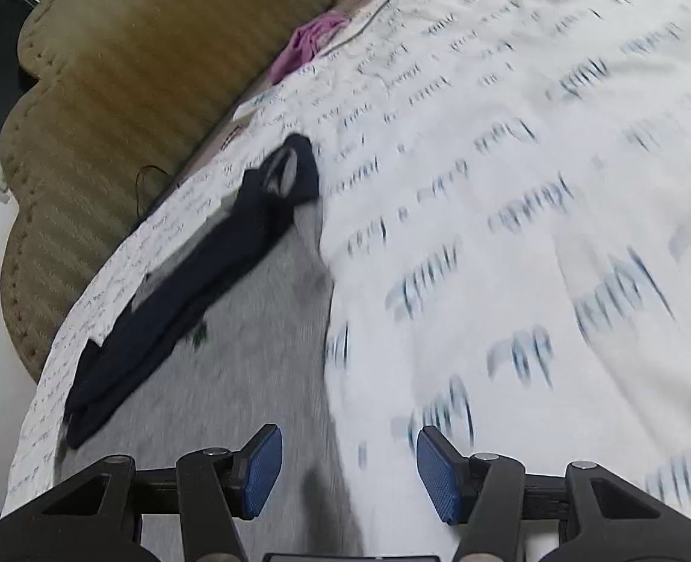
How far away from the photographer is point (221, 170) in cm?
63.4

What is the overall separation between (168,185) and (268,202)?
102.0 centimetres

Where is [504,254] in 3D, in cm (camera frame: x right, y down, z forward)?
(6.3, -1.1, 17.1)

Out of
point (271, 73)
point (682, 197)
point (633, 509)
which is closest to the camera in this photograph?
point (633, 509)

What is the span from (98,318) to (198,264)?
1.273 feet

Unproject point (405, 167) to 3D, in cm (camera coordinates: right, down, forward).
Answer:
(3.6, -7.0, 26.5)

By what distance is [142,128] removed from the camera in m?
1.161

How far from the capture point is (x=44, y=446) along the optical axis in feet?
1.711

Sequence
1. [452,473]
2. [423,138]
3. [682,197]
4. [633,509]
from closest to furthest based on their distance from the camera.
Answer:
[633,509], [452,473], [682,197], [423,138]

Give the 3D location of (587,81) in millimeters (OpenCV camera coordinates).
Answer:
(126, -109, 195)

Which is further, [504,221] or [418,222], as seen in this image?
[418,222]

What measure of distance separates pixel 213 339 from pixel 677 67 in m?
0.330

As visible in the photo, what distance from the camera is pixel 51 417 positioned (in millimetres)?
574

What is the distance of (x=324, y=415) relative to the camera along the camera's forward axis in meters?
0.184

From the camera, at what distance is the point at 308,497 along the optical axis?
162 mm

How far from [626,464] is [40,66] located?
4.770 ft

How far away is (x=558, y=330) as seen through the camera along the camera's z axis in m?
0.135

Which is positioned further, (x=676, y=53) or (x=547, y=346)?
(x=676, y=53)

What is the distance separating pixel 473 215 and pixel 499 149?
0.045 m

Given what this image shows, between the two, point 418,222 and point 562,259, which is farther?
point 418,222

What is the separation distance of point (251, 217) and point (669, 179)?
0.306 meters

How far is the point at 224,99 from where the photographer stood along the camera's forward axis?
51.95 inches

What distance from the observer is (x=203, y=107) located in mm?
1277
